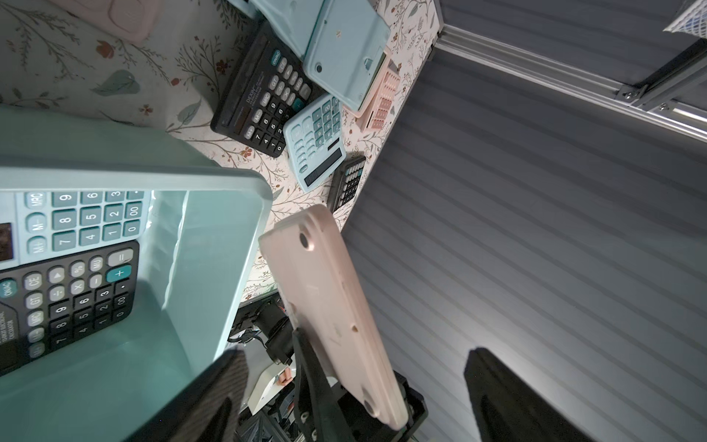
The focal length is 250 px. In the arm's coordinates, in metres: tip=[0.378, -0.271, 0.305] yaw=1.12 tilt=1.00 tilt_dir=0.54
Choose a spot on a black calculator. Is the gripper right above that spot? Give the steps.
Black calculator: at (271, 91)
Going straight down, the gripper lands at: (160, 186)
Error right in the picture ≈ 0.167 m
Error up in the picture ≈ -0.055 m, ignoring height (the point only appears above the landing spot because of the viewpoint)
Picture right, in the arm's axes = (cos(yaw), sin(yaw)) = (cos(1.12), sin(1.12)) = (0.436, 0.900)
Picture up, in the arm's axes = (-sin(yaw), cos(yaw)) = (-0.900, 0.436)
Move = error right * picture right + error up * picture up = 0.167 * (0.436, 0.900) + (-0.055) * (-0.900, 0.436) = (0.122, 0.126) m
Goal = tip + move = (0.378, -0.271) + (0.122, 0.126) = (0.500, -0.145) m
Distance to move = sqrt(0.122^2 + 0.126^2) = 0.175 m
Lined up (within 0.02 m)? 0.175 >= 0.02, so no
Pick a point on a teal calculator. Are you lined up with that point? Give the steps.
Teal calculator: at (313, 129)
Going straight down, the gripper lands at: (160, 186)
Error right in the picture ≈ 0.216 m
Error up in the picture ≈ -0.130 m, ignoring height (the point only appears above the landing spot because of the viewpoint)
Picture right, in the arm's axes = (cos(yaw), sin(yaw)) = (cos(1.12), sin(1.12)) = (0.436, 0.900)
Picture up, in the arm's axes = (-sin(yaw), cos(yaw)) = (-0.900, 0.436)
Move = error right * picture right + error up * picture up = 0.216 * (0.436, 0.900) + (-0.130) * (-0.900, 0.436) = (0.211, 0.138) m
Goal = tip + move = (0.378, -0.271) + (0.211, 0.138) = (0.589, -0.133) m
Distance to move = sqrt(0.211^2 + 0.138^2) = 0.252 m
Lined up (within 0.02 m)? 0.252 >= 0.02, so no
